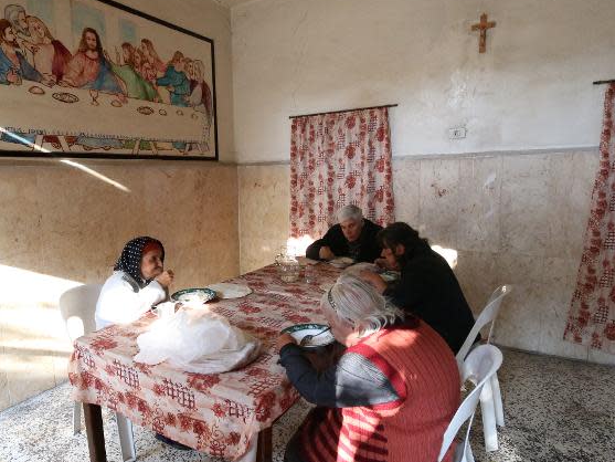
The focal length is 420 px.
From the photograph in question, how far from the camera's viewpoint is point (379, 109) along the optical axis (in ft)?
12.3

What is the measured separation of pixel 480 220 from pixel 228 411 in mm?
2854

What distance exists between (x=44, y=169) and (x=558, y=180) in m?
3.62

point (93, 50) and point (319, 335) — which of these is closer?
point (319, 335)

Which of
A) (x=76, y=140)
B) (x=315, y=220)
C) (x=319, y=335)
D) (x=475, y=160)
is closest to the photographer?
(x=319, y=335)

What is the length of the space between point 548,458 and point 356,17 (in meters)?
3.52

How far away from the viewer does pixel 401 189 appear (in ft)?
12.4

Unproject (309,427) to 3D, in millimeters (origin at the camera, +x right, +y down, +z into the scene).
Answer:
(3, 687, 1463)

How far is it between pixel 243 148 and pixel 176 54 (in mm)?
1203

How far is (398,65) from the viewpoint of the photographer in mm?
3709

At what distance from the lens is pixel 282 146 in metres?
4.35

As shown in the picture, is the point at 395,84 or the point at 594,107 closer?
the point at 594,107

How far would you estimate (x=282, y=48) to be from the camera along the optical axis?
167 inches

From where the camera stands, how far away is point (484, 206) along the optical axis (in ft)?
11.4

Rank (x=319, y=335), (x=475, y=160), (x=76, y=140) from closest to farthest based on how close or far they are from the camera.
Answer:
(x=319, y=335)
(x=76, y=140)
(x=475, y=160)

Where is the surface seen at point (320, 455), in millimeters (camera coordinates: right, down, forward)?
(38, 718, 1337)

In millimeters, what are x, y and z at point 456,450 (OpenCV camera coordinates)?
(501, 748, 1476)

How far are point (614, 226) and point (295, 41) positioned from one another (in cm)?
305

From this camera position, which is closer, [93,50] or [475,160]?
[93,50]

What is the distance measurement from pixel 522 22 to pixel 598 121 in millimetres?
885

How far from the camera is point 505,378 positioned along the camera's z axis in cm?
300

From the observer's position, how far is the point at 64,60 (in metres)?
2.77

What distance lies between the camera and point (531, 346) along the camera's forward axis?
3.47 meters
